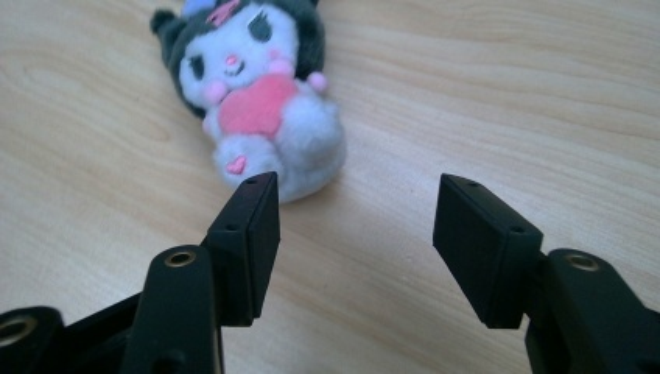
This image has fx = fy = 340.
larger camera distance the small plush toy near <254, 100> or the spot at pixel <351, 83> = the spot at pixel <351, 83>
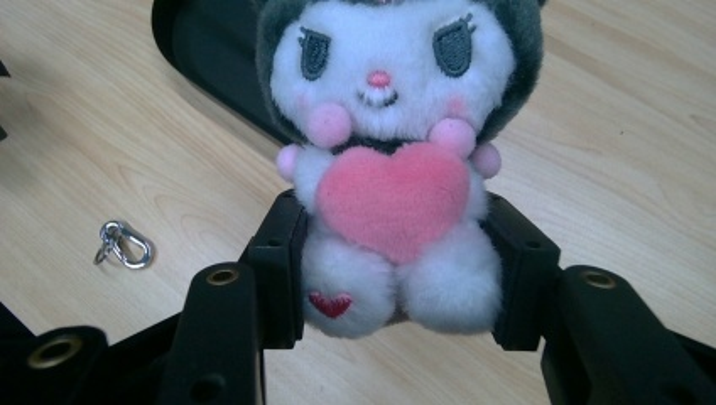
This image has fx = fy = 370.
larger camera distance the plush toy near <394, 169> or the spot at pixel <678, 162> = the spot at pixel <678, 162>
